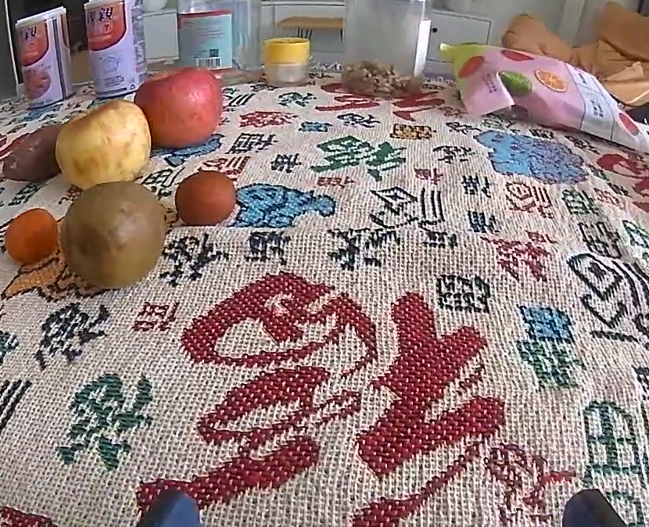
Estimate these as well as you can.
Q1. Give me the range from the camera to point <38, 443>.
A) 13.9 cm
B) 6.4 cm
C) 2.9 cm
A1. A)

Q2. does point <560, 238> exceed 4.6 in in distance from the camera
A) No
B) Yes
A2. B)

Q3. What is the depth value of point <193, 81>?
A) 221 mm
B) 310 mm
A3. B)

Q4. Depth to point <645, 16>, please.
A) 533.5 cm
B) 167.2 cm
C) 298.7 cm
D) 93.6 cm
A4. B)

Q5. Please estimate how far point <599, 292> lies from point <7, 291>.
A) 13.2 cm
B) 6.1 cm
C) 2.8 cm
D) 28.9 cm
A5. D)

